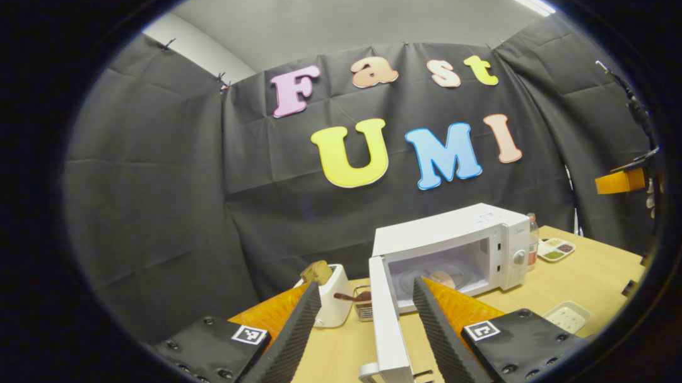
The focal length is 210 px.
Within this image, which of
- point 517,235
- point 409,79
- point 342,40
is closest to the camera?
point 517,235

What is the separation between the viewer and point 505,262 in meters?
0.395

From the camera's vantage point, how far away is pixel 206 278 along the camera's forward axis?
0.624 meters

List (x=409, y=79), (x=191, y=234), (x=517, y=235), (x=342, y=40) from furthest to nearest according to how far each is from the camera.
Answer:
(x=342, y=40), (x=409, y=79), (x=191, y=234), (x=517, y=235)

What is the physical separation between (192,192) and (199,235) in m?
0.212

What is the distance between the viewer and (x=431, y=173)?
34.95 inches

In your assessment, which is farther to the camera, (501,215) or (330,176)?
(330,176)

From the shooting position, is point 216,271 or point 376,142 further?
point 376,142

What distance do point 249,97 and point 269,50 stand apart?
62.07 inches

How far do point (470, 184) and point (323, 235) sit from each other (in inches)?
30.62

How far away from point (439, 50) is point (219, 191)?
164.8 centimetres

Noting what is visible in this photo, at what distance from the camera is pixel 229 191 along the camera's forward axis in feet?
3.000

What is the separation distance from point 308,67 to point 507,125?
1283 millimetres

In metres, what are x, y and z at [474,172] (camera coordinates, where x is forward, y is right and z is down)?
(0.860, 0.677, -0.110)

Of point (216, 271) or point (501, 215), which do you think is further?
point (216, 271)

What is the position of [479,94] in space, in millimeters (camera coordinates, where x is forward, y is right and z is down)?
(865, 816, -679)

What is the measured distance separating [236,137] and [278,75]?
1.699 feet

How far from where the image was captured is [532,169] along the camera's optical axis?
780 mm

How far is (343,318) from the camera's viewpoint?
531 millimetres

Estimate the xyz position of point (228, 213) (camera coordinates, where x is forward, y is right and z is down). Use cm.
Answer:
(86.6, -55.1, 12.1)

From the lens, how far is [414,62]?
0.936m

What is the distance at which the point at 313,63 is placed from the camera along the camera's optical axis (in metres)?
1.028

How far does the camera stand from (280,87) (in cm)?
101.4
